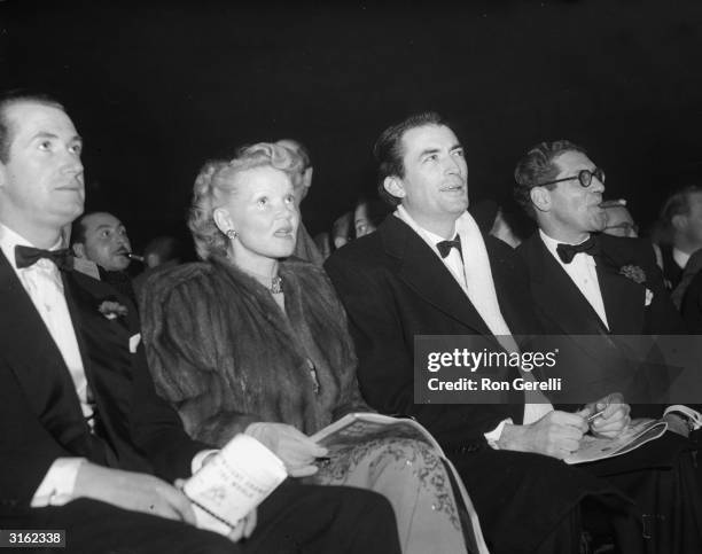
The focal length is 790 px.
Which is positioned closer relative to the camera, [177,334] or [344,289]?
[177,334]

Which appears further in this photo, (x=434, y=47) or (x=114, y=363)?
(x=434, y=47)

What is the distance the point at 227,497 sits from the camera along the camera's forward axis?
2061mm

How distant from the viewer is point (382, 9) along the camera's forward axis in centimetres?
720

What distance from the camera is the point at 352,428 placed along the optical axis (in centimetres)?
268

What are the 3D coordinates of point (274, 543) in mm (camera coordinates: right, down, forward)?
(-237, 829, 2463)

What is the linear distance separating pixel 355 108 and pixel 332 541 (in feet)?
17.5

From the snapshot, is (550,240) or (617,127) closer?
(550,240)

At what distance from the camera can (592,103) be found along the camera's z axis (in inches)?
297

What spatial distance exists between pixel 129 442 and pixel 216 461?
56 cm

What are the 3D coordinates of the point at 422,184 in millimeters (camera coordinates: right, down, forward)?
(333, -432, 3680)

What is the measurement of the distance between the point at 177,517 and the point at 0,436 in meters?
0.53

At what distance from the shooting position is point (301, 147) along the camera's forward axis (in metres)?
4.97

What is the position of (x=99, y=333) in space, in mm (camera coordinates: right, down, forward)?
(-805, 180, 2529)

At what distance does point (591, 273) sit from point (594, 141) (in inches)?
148

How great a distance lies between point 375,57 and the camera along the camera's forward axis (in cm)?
715

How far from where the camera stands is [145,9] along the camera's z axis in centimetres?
677

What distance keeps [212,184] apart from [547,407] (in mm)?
1737

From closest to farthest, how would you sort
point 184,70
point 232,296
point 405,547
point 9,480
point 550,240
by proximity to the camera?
point 9,480 < point 405,547 < point 232,296 < point 550,240 < point 184,70

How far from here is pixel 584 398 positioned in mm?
3799

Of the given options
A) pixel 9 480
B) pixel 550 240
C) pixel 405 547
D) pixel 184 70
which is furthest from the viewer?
pixel 184 70

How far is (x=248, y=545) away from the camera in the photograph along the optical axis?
2.41 m

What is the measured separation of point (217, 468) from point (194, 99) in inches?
217
